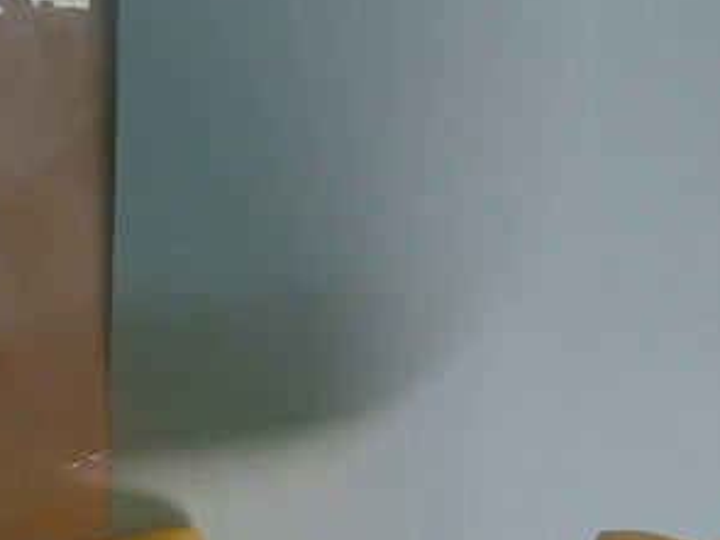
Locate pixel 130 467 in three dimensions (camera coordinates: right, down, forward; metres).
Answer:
(-0.020, 0.017, 0.086)

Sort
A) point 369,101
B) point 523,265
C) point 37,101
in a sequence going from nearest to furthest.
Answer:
point 37,101 → point 369,101 → point 523,265

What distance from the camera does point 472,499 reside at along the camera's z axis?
0.414 ft

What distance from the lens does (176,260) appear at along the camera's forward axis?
82 millimetres

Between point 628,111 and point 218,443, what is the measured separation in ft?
0.222

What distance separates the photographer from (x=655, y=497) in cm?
16.7

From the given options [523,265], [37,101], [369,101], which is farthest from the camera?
[523,265]

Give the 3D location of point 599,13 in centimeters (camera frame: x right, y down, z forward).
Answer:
(2.8, -3.0, 11.1)

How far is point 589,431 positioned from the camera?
0.468ft

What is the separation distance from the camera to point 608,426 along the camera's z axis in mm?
147

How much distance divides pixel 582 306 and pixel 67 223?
7.7cm

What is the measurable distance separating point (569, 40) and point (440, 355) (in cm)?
3.9

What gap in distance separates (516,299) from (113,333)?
5.5cm

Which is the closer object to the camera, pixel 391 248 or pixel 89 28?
pixel 89 28

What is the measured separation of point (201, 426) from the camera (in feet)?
0.297

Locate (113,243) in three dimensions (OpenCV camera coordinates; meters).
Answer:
(-0.020, -0.002, 0.078)

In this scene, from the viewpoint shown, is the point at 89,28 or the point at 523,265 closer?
the point at 89,28

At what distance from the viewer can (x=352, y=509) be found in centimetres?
11.0

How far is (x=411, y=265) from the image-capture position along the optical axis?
103mm

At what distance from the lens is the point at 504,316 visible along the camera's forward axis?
0.118 metres

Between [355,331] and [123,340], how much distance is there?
0.027 meters

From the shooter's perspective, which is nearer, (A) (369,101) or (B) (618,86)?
(A) (369,101)

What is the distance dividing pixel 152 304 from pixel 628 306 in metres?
0.080
